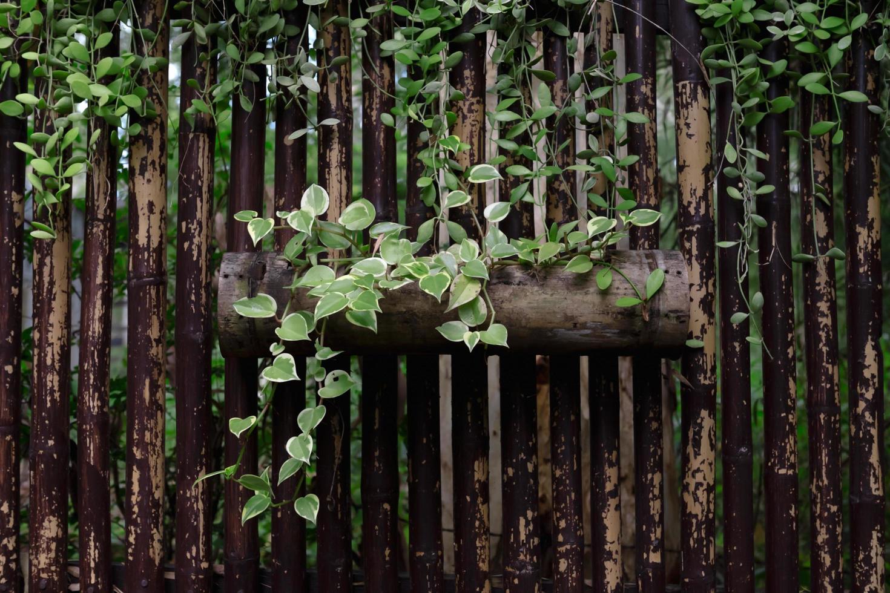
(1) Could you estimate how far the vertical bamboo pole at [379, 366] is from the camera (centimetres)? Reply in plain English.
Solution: The camera sees the vertical bamboo pole at [379, 366] at a depth of 109.9cm.
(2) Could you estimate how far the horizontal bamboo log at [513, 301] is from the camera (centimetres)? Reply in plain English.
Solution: The camera sees the horizontal bamboo log at [513, 301] at a depth of 97.1cm.
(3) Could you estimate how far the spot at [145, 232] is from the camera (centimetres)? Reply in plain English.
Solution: The camera sees the spot at [145, 232] at a depth of 110.8cm.
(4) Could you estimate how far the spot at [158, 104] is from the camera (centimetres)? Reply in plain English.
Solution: The camera sees the spot at [158, 104] at a depth of 112.2cm.
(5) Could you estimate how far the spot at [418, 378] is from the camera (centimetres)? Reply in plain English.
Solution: The camera sees the spot at [418, 378] at a depth of 109.7cm.
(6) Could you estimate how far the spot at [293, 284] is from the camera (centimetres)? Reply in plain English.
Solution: The camera sees the spot at [293, 284] at a depth of 97.1cm.
